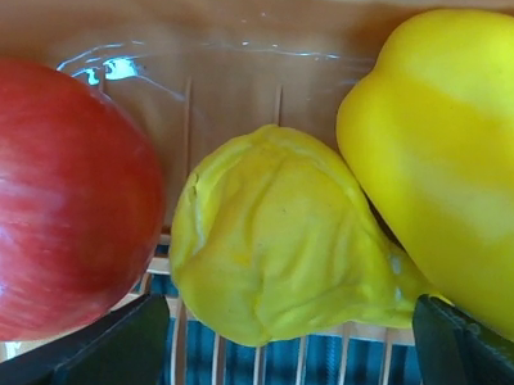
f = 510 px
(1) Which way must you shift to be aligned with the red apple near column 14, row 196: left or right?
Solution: left
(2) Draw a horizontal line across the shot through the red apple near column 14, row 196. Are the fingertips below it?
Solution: yes
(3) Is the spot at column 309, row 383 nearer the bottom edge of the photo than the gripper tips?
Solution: yes
